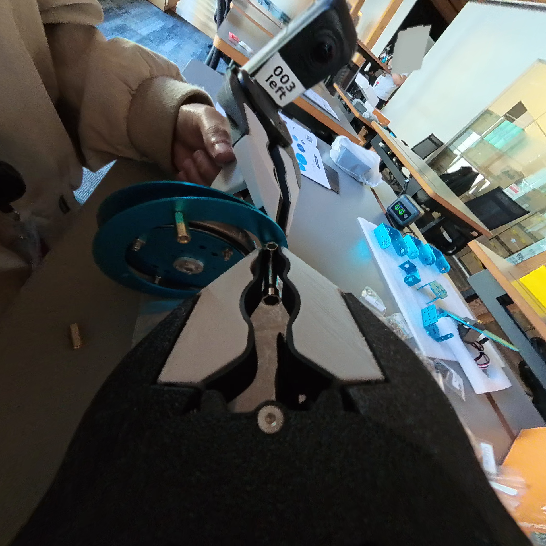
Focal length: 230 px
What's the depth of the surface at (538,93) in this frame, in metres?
Approximately 3.469 m.
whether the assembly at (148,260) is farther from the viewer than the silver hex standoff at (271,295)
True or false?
True.
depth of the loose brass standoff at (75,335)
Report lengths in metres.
Approximately 0.146 m.
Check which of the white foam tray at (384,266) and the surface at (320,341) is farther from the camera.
The white foam tray at (384,266).
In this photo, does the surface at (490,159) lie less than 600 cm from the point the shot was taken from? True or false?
True.
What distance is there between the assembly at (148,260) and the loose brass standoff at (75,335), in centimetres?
Approximately 6.7 cm.
